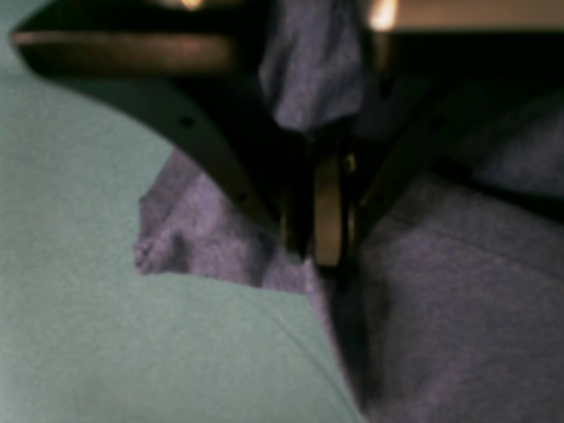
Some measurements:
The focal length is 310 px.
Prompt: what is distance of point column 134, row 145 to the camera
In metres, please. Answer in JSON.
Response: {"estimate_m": 0.160}

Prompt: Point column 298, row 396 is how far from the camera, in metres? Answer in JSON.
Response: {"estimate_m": 0.175}

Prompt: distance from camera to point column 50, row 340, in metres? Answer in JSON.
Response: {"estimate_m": 0.197}

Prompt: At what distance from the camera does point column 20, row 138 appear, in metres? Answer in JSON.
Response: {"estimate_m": 0.170}

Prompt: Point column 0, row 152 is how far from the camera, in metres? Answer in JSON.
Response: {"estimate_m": 0.174}

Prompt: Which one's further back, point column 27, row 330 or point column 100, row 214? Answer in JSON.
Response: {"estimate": "point column 27, row 330"}

